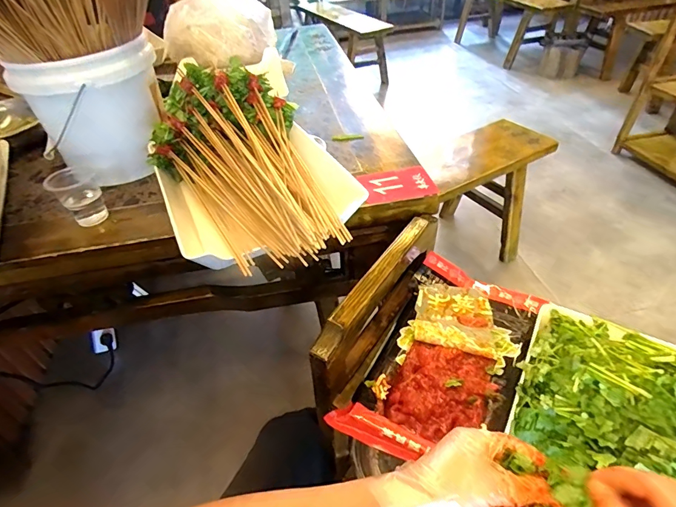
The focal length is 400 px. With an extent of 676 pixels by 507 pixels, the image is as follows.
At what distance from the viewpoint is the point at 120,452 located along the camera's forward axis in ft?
4.053

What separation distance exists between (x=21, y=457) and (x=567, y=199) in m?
2.249

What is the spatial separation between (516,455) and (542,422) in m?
0.107

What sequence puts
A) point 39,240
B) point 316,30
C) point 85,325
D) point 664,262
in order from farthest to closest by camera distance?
point 664,262 → point 316,30 → point 85,325 → point 39,240

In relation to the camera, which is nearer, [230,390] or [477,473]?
[477,473]

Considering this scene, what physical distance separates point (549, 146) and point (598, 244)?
0.447 meters

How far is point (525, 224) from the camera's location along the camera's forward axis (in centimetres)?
160.0

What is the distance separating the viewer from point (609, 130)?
2123 millimetres

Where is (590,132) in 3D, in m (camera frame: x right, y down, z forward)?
(1.309, -0.629, 2.136)

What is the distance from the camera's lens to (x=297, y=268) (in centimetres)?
68.4

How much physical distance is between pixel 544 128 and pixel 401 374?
2.200 m

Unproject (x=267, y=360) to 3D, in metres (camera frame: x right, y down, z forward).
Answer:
(-0.229, 0.342, 1.271)

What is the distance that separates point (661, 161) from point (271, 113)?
6.522ft

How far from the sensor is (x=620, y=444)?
38.3cm

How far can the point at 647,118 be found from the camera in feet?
7.318

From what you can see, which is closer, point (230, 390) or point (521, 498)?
point (521, 498)

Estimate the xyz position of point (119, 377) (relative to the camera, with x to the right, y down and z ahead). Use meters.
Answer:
(-0.783, 0.442, 1.396)

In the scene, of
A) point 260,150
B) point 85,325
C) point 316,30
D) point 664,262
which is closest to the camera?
point 260,150

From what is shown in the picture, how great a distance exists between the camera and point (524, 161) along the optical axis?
1.268 m

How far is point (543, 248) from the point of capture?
59.94 inches

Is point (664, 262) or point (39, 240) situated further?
point (664, 262)

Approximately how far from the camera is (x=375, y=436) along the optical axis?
1.410 ft

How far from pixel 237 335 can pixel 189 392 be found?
233 millimetres
